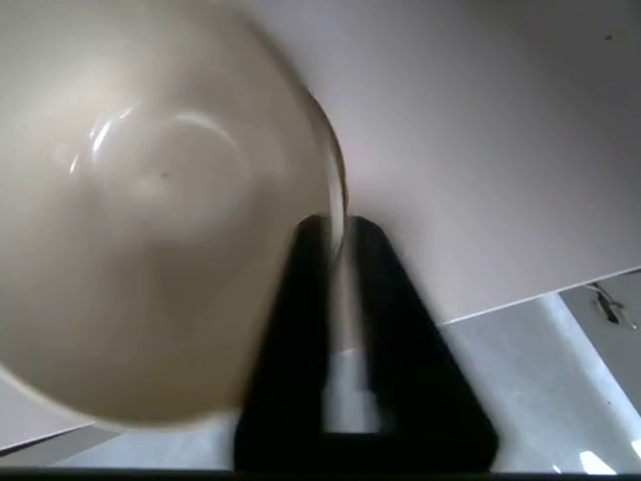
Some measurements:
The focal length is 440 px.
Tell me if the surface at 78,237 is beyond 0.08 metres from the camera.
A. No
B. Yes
B. Yes
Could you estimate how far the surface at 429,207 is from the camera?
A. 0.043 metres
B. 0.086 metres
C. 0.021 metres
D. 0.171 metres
D. 0.171 metres
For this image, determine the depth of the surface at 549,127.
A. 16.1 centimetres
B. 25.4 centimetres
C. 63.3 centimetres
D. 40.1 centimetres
A. 16.1 centimetres
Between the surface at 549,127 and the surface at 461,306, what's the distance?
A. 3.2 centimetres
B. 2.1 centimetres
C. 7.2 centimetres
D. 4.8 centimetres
C. 7.2 centimetres
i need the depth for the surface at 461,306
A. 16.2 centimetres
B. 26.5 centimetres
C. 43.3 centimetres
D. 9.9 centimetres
A. 16.2 centimetres
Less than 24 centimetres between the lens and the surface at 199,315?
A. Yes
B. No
A. Yes
